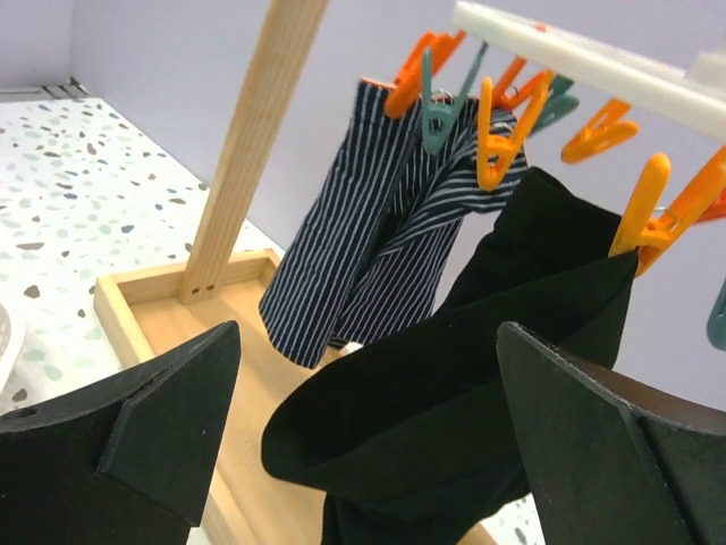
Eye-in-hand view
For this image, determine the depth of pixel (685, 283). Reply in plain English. That's 0.503 m.
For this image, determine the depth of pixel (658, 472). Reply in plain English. That's 0.066 m.
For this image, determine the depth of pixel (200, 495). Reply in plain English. That's 0.115 m.
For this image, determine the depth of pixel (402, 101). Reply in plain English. That's 0.284 m.
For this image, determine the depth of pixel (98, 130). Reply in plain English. That's 0.744 m.
